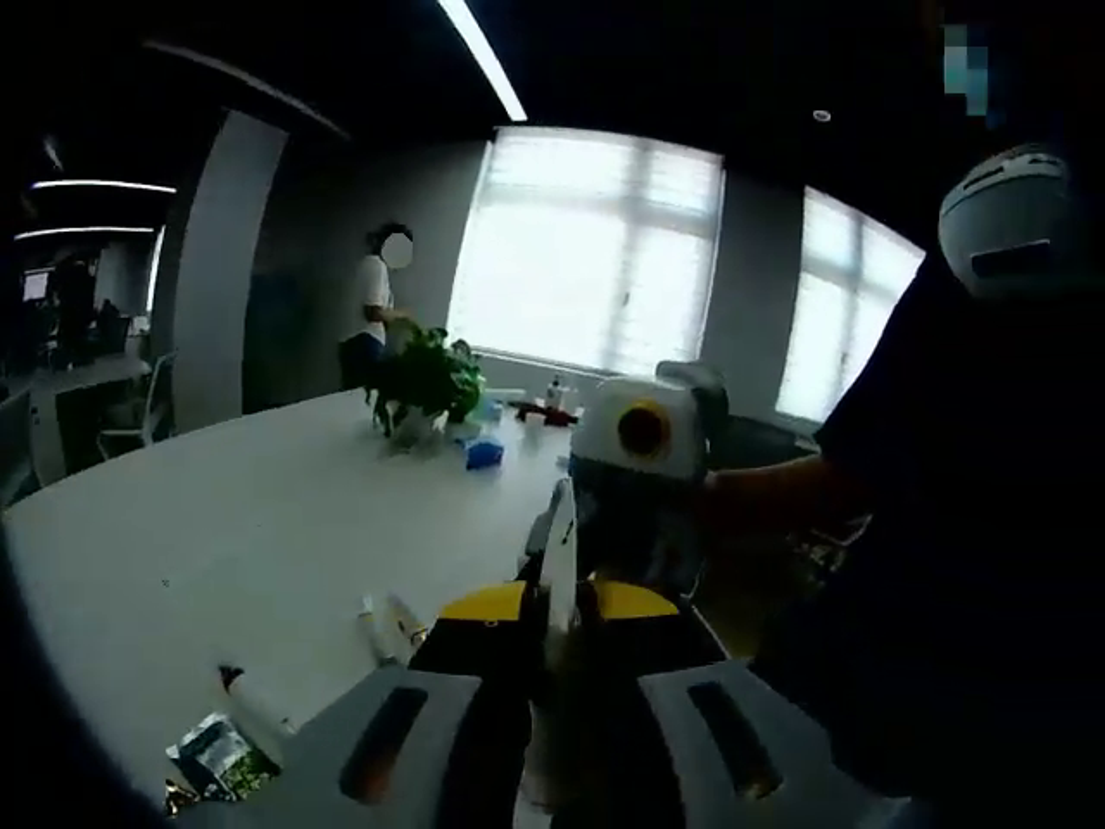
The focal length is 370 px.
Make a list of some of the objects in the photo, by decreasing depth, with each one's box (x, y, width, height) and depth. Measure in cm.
1. green potted plant: [373, 326, 110, 116]; 97.8 cm
2. small bottle: [357, 596, 42, 71]; 31.4 cm

